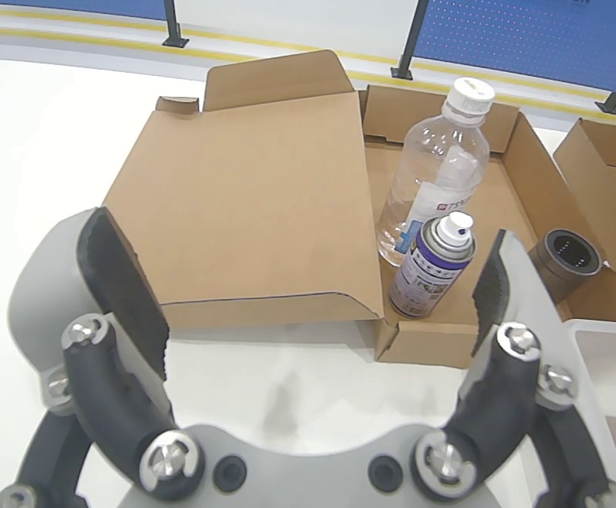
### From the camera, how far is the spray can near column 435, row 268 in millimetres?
278 mm.

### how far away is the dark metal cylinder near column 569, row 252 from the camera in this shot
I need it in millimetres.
327 mm.

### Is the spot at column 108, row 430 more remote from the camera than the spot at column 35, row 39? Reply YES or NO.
NO.

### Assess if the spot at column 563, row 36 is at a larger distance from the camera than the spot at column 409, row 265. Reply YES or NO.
YES.

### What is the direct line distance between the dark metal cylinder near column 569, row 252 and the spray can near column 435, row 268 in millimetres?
148 mm.

